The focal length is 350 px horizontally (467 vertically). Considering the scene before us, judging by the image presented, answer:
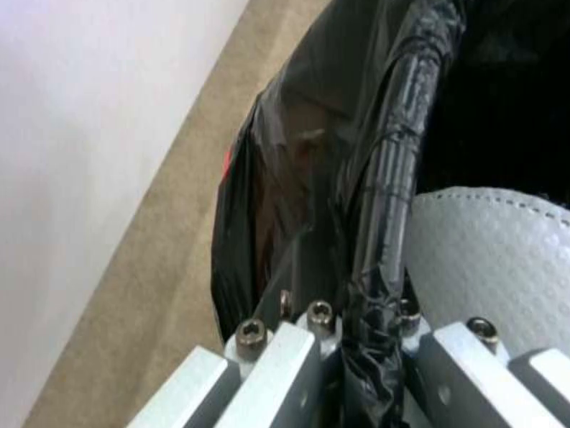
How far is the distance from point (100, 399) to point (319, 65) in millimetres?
523

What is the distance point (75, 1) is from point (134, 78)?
0.144m

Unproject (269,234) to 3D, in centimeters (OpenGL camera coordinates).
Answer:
(-0.5, -0.6, -13.2)

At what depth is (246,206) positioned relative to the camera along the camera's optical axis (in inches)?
5.70

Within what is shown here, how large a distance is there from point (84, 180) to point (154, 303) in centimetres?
18.7

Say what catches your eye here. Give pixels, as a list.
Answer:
- trash bin (364, 155)

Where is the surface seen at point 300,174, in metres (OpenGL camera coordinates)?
(0.006, 0.011, -0.125)

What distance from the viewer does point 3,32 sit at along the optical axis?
0.319 metres

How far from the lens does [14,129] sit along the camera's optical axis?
13.74 inches

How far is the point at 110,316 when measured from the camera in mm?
563

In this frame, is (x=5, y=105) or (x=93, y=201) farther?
(x=93, y=201)

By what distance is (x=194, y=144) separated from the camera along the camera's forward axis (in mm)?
766

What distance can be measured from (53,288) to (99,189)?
0.373 feet

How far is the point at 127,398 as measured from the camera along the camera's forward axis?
51.0cm

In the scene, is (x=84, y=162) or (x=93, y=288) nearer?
(x=84, y=162)

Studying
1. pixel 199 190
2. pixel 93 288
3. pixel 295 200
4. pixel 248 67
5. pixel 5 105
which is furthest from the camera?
pixel 248 67

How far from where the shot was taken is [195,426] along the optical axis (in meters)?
0.070

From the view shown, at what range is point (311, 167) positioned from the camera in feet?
0.411
